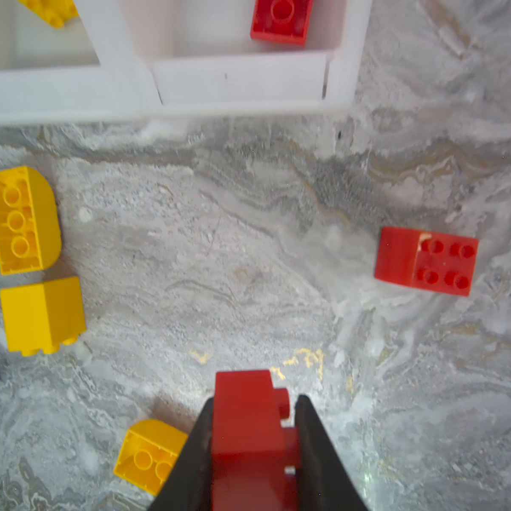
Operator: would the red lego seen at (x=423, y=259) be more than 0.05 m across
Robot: no
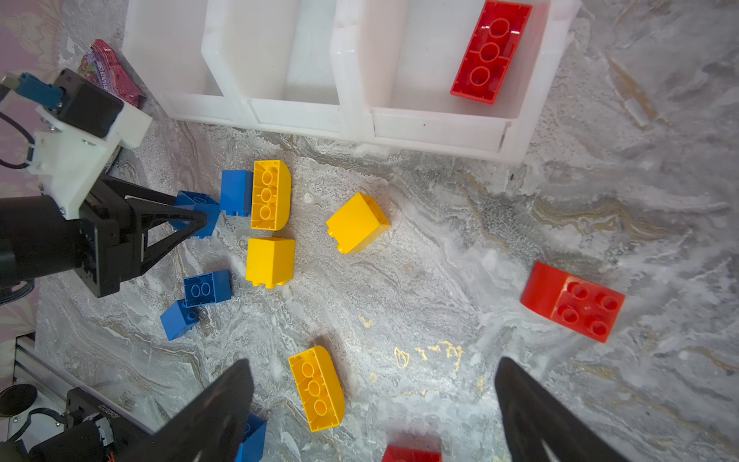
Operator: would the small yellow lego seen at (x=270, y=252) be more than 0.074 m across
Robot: no
